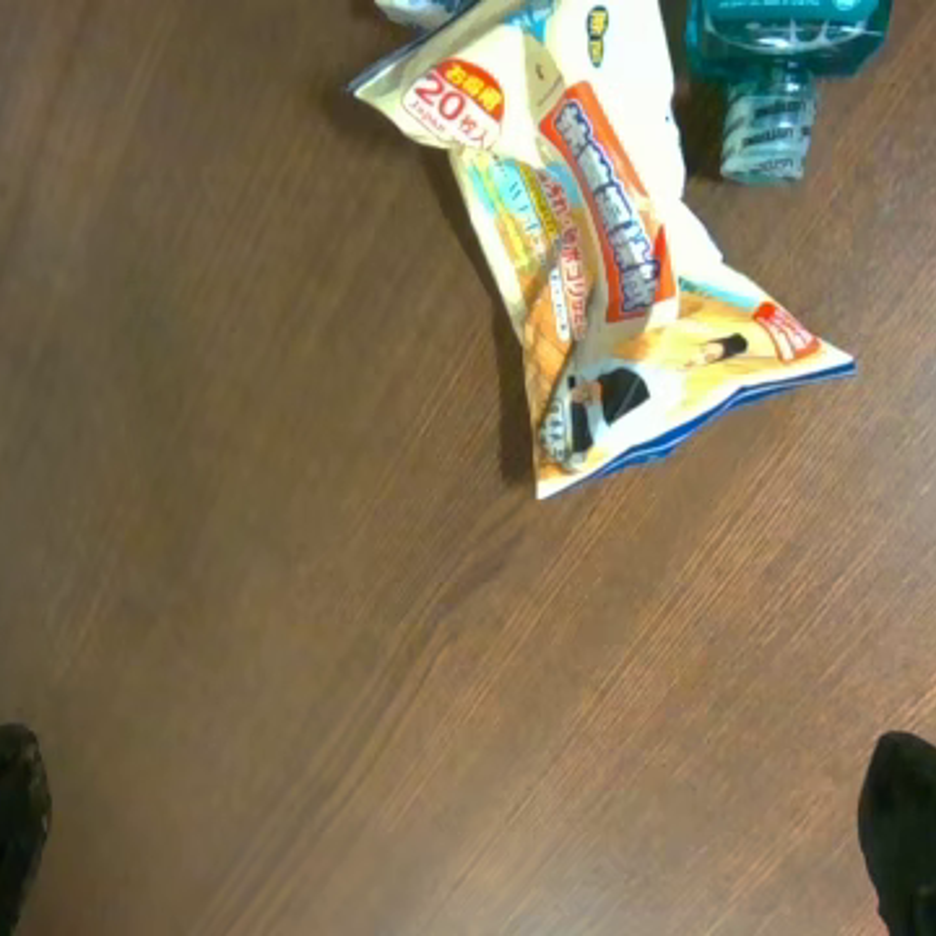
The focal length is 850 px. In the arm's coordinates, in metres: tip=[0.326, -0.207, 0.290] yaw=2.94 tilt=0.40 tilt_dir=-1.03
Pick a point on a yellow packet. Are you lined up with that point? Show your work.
Yellow packet: pixel (529, 89)
Going straight down, the gripper lands at: (628, 471)
Error right in the image ~ -0.038 m
Error up in the image ~ 0.141 m
Image right, in the arm's axes = (cos(yaw), sin(yaw)) = (cos(2.94), sin(2.94)) = (-0.980, 0.200)
Image up, in the arm's axes = (-sin(yaw), cos(yaw)) = (-0.200, -0.980)
Move = error right * image right + error up * image up = -0.038 * (-0.980, 0.200) + 0.141 * (-0.200, -0.980) = (0.009, -0.146) m
New position = tip + move = (0.326, -0.207) + (0.009, -0.146) = (0.335, -0.353) m
Length of the move = sqrt(0.009**2 + (-0.146)**2) = 0.146 m
Lined up (within 0.02 m)? 0.146 >= 0.02, so no
